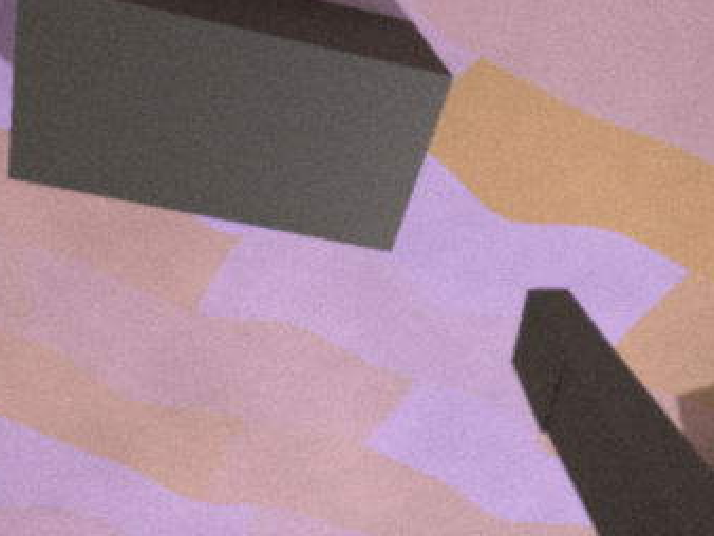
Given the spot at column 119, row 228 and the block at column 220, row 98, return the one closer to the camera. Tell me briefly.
I'd say the block at column 220, row 98.
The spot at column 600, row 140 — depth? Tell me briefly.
About 25.7cm from the camera.
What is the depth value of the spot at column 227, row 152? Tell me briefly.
18.3cm or so.
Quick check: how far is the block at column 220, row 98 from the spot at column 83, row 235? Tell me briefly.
Best guess: 10.5cm.
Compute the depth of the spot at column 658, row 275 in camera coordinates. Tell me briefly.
Somewhere near 29.0cm.
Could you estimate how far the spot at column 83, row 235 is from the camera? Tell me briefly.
Looks like 25.3cm.
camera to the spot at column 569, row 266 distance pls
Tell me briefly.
28.3cm, roughly.
